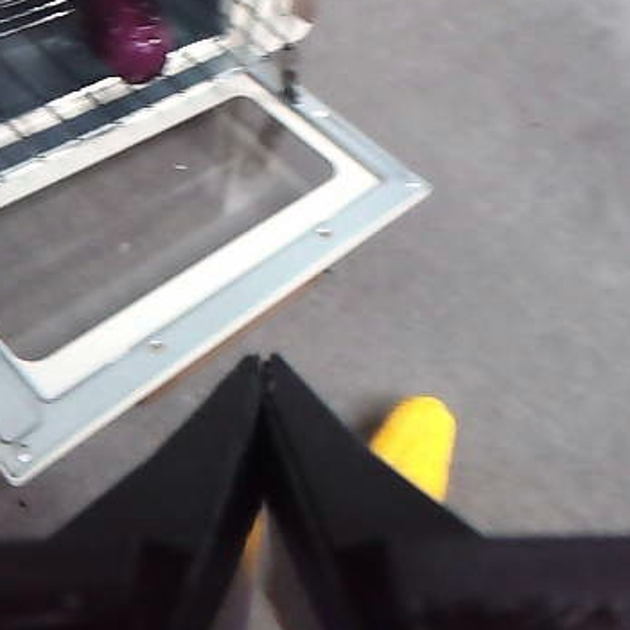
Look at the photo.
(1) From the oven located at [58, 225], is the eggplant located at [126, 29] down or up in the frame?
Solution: Up.
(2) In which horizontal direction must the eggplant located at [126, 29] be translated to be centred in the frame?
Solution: Right.
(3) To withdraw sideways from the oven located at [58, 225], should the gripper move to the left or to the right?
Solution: Right.
